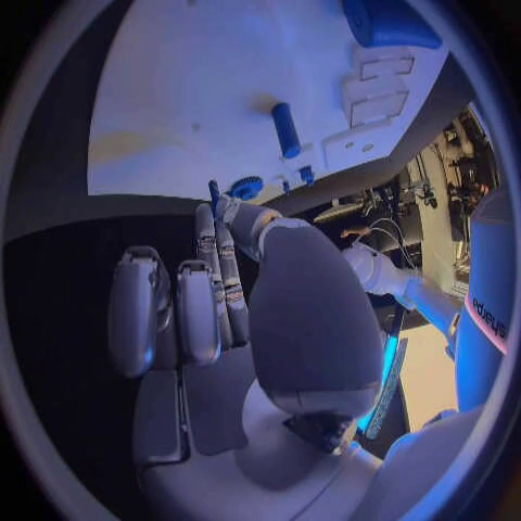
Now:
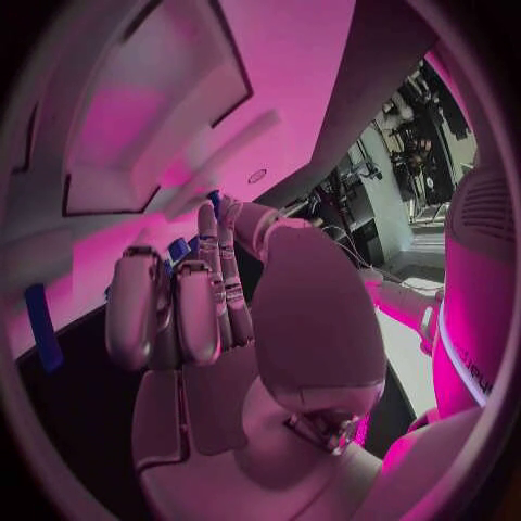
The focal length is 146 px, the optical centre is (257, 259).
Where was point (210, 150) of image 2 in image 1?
[365, 122]
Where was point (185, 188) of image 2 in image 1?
[345, 133]
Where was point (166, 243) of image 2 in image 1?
[302, 165]
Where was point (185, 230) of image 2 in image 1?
[316, 163]
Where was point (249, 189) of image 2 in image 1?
[356, 156]
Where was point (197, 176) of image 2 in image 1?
[353, 130]
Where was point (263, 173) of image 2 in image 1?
[369, 148]
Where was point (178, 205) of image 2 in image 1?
[334, 141]
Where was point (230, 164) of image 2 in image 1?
[366, 133]
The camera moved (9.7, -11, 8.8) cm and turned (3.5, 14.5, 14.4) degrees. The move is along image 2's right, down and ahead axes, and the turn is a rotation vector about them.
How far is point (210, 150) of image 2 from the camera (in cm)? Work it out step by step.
In image 1: (365, 122)
Lens distortion: too large to triangulate
Depth by eye ≈ 7.9 cm
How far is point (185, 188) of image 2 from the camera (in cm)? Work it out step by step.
In image 1: (345, 133)
Lens distortion: too large to triangulate
Depth by eye ≈ 9.7 cm
